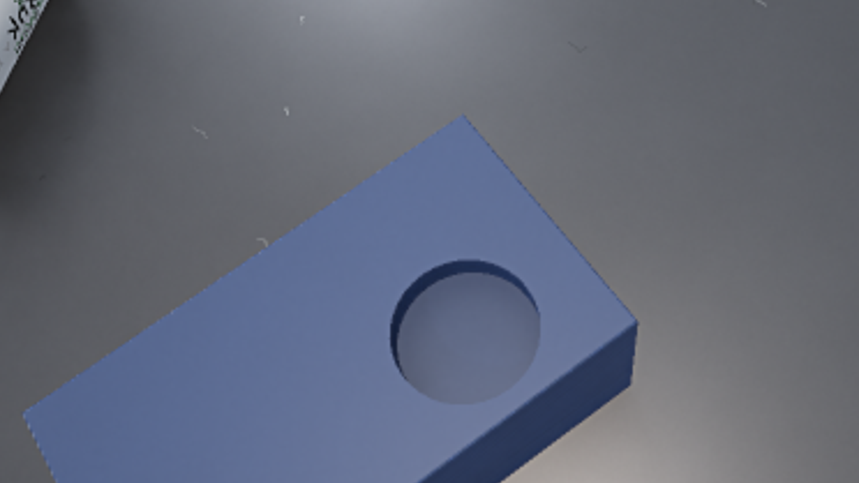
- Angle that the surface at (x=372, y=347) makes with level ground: 0°
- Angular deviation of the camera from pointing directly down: 26°
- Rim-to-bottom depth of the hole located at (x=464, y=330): 0.9 centimeters
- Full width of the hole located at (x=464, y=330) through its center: 3.8 centimeters
